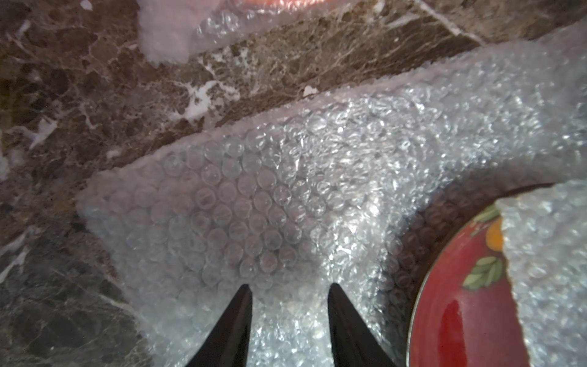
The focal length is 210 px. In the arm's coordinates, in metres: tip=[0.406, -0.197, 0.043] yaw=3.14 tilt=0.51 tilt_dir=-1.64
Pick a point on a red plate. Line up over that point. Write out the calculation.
Red plate: at (460, 302)
Where the gripper would land: (287, 269)
Offset right in the picture ≈ 0.101 m
Offset up in the picture ≈ -0.018 m
Picture right, in the arm's axes = (cos(yaw), sin(yaw)) = (cos(3.14), sin(3.14)) = (-1.000, 0.002)
Picture up, in the arm's axes = (-sin(yaw), cos(yaw)) = (-0.002, -1.000)
Move = offset right × picture right + offset up × picture up = 0.101 × (-1.000, 0.002) + (-0.018) × (-0.002, -1.000) = (-0.101, 0.018) m
Goal = tip + move = (0.406, -0.197) + (-0.101, 0.018) = (0.305, -0.179) m
Distance to move = √((-0.101)² + 0.018²) = 0.103 m
Lined up already (within 0.02 m)? 0.103 ≥ 0.02, so no
